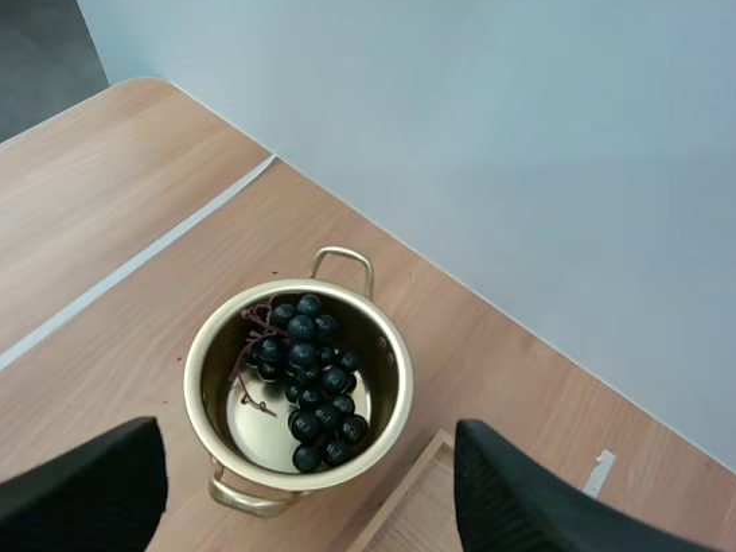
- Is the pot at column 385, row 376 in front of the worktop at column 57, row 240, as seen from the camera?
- Yes.
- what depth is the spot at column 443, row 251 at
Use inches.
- 20.4 in.
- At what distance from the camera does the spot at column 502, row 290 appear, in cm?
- Close to 49.7 cm.
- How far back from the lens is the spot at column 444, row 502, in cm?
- Somewhere near 39.8 cm.
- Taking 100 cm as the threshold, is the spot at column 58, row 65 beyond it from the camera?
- Yes.
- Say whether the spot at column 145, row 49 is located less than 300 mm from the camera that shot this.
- No.
